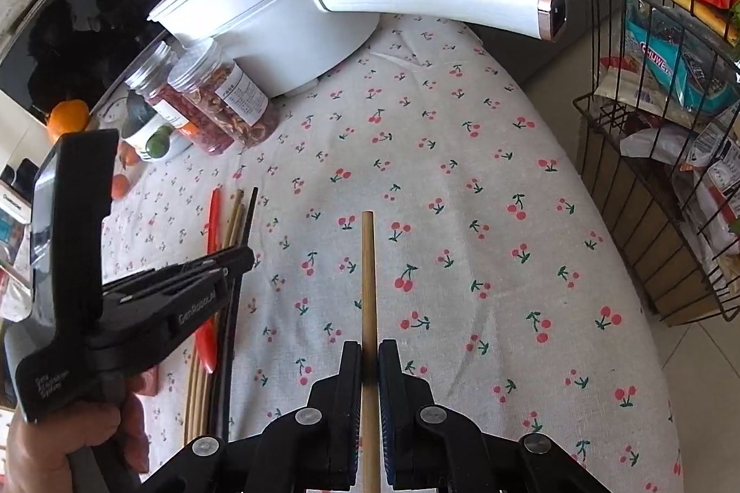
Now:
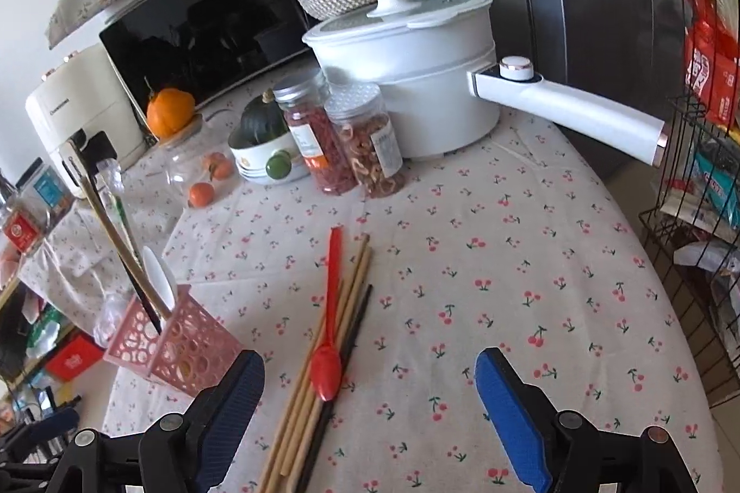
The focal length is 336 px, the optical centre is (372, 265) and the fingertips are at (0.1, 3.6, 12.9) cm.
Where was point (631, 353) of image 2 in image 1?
[532, 290]
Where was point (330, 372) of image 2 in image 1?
[209, 346]
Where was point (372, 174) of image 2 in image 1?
[236, 126]
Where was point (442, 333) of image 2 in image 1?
[304, 286]
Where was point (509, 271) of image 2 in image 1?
[375, 201]
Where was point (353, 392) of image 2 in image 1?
[234, 360]
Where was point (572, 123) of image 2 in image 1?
[439, 9]
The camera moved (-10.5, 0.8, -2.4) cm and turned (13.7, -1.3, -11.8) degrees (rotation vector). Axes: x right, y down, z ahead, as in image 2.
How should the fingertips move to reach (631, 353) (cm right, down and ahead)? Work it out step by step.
Match in image 1: (532, 290)
Lens distortion: too large to triangulate
Depth: about 18.7 cm
Right of the camera: about 19.2 cm
Down from the camera: about 6.5 cm
Offset = (right, down, depth) - fingertips = (19.2, 6.5, 18.7) - (0.1, 3.6, 12.9) = (19.1, 2.9, 5.8) cm
If I closed now, would that point be between the fingertips? no
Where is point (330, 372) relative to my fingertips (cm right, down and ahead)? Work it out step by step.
Match in image 1: (209, 346)
Lens distortion: too large to triangulate
Depth: about 23.9 cm
Right of the camera: about -3.1 cm
Down from the camera: about 7.9 cm
Offset = (right, down, depth) - fingertips = (-3.1, 7.9, 23.9) - (0.1, 3.6, 12.9) = (-3.2, 4.3, 11.0) cm
If I closed now, would that point be between the fingertips? no
